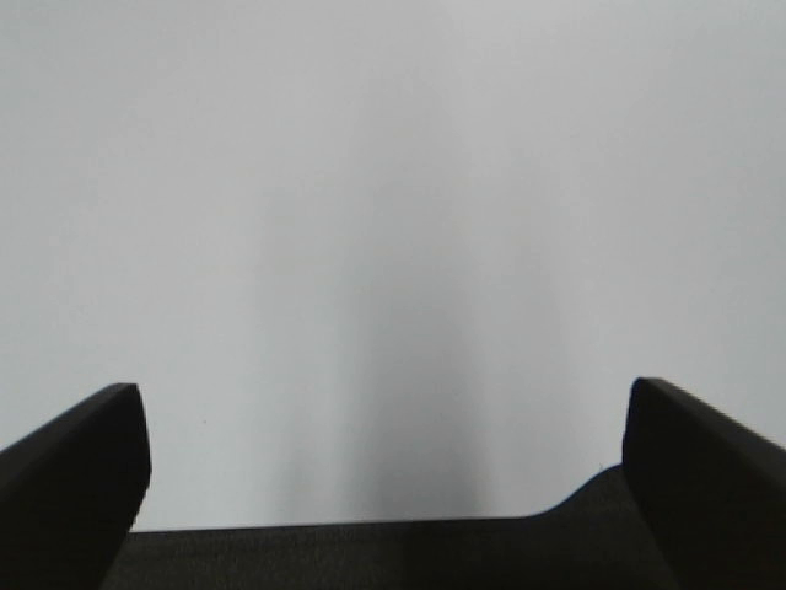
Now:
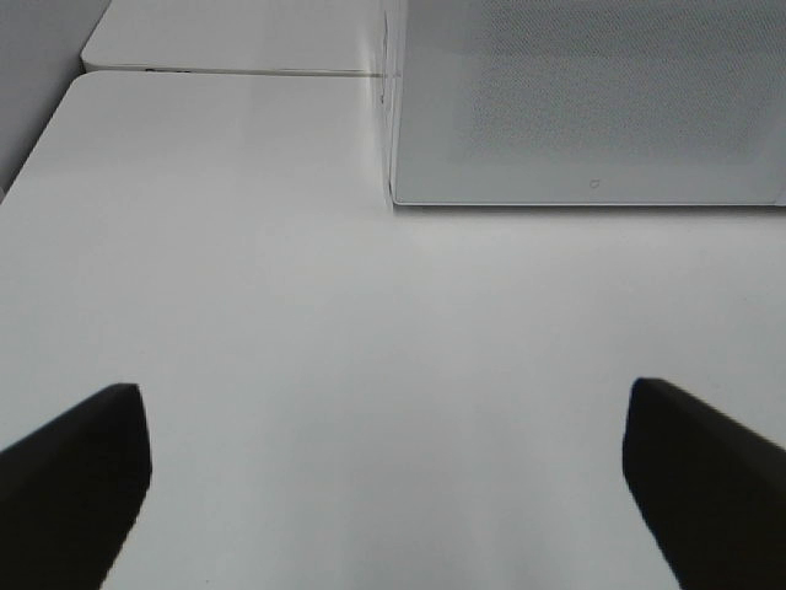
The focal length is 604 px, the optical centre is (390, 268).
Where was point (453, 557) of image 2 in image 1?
[465, 401]
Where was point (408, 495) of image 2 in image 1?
[417, 335]
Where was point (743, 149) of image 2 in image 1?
out of view
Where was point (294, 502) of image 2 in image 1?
[290, 340]
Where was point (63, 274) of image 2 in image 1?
out of view
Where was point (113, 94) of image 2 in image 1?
out of view
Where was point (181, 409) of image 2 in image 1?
[153, 231]
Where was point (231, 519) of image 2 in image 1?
[222, 358]
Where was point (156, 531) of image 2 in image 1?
[140, 370]
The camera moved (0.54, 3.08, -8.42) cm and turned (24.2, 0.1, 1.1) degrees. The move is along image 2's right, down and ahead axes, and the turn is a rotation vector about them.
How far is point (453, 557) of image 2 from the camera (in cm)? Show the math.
In image 1: (465, 401)
Lens distortion: small
Corrected for the turn = (465, 401) rotated by (-24.2, -0.1, -1.1) degrees = (486, 715)
Shift in y = 715 − 557 = 158 px
Pixels from centre = 715 − 268 = 447 px
Depth = (focal length × move down − pixels from centre × move ahead) / shift = (604 × 3.08 − 447 × (-8.42)) / 158 = (1860.32 − (-3763.74)) / 158 = 5624.06 / 158 = 35.6 cm
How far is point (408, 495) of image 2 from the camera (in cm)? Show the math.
In image 1: (417, 335)
Lens distortion: small
Corrected for the turn = (417, 335) rotated by (-24.2, -0.1, -1.1) degrees = (424, 624)
Shift in y = 624 − 495 = 129 px
Pixels from centre = 624 − 268 = 356 px
Depth = (focal length × move down − pixels from centre × move ahead) / shift = (604 × 3.08 − 356 × (-8.42)) / 129 = (1860.32 − (-2997.52)) / 129 = 4857.84 / 129 = 37.7 cm
